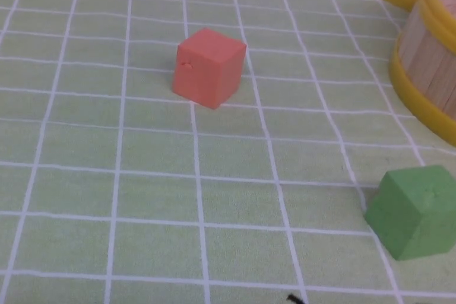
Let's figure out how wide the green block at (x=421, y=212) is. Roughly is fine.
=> About 0.05 m.
